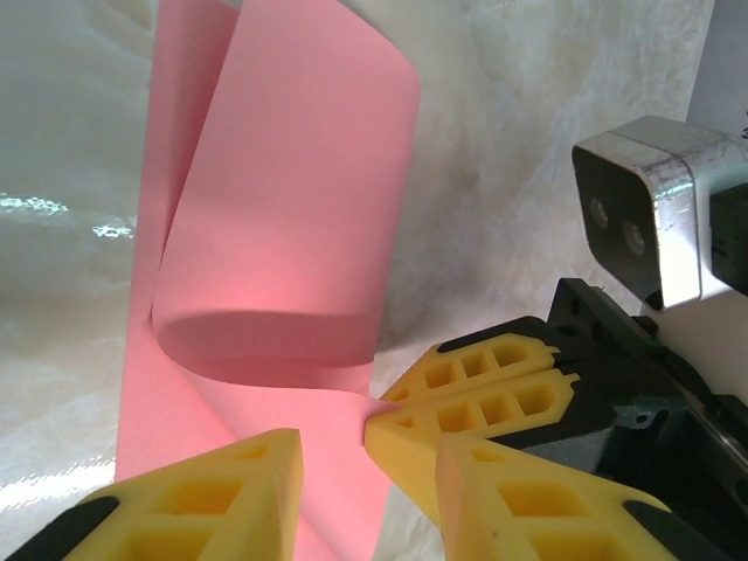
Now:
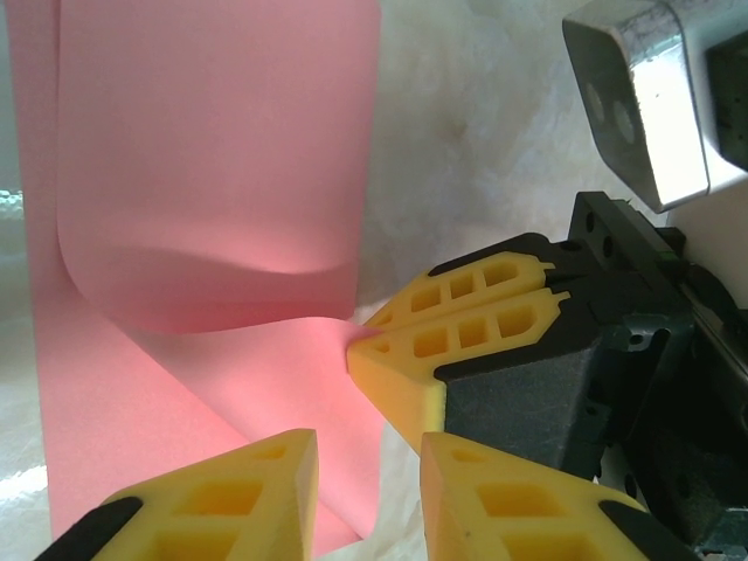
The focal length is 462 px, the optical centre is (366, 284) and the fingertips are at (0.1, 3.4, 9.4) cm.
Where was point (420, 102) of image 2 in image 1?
[440, 156]
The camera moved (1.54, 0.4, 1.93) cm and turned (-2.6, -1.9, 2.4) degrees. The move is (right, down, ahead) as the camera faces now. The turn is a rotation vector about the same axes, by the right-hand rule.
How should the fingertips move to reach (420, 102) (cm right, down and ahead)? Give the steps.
Same point in image 1: (440, 156)
Lens distortion: small
Without the rotation = (440, 156) rotated by (2.6, 1.9, -2.4) degrees = (451, 129)
Parallax in x = 451 - 420 = 31 px
Pixels from centre = 451 - 366 = 85 px
Depth = (focal length * move right - pixels from centre * move ahead) / parallax = (462 * 1.54 - 85 * 1.93) / 31 = (711.48 - 164.05) / 31 = 547.43 / 31 = 17.7 cm
Right of the camera = (x - centre x) * depth / focal length = (420 - 366) * 17.7 / 462 = 2.1 cm
Down from the camera = (y - centre y) * depth / focal length = (102 - 284) * 17.7 / 462 = -7.0 cm
From the fingertips = (right, down, depth) - fingertips = (2.1, -7.0, 17.7) - (0.1, 3.4, 9.4) = (2.0, -10.4, 8.3) cm
Is that point where the fingertips would close? no
